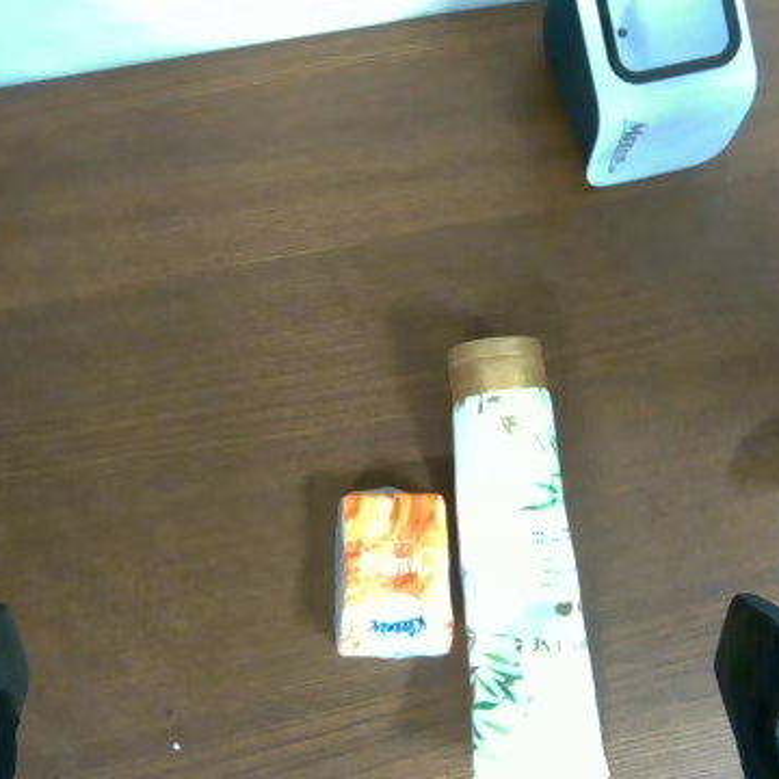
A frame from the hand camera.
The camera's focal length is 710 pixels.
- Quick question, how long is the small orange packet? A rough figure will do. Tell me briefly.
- Around 8 cm long.
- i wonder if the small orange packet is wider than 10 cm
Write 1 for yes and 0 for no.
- 0
